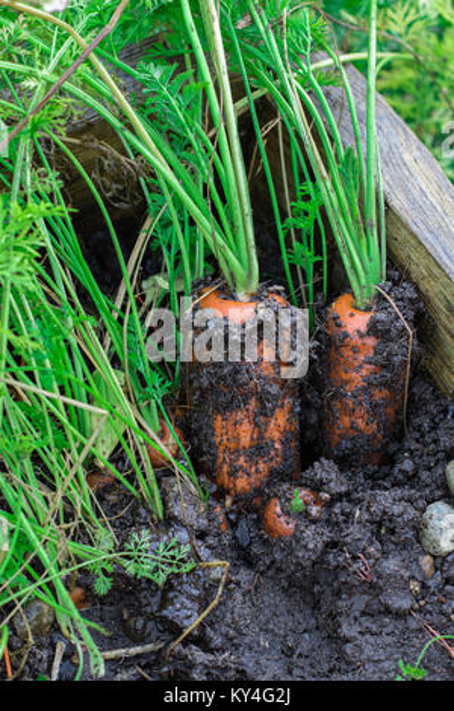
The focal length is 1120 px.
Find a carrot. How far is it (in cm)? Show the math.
Pixel: (242, 410)
Opposite edges: (232, 298), (251, 498)
Span in the image = √((251 - 232)² + (498 - 298)²) = 201 px
Real span ≈ 9.0 cm
Distance = focal length × real span / span in the image = 1120 × 9.0 / 201 = 50.1 cm
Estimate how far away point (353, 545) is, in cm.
47.8
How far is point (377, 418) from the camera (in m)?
0.514
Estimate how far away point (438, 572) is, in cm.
47.4
